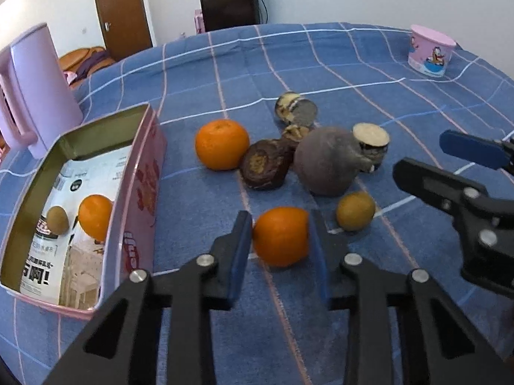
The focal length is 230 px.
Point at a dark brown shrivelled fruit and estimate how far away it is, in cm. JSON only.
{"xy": [265, 164], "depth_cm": 16.0}
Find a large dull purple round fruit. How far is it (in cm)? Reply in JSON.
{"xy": [328, 161], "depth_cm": 13.6}
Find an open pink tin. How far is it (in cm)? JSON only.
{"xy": [143, 185], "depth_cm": 14.4}
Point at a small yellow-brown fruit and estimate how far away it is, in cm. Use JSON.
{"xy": [356, 211], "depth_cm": 13.1}
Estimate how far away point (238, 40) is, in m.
0.352
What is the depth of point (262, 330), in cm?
9.5
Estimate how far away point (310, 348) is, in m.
0.086
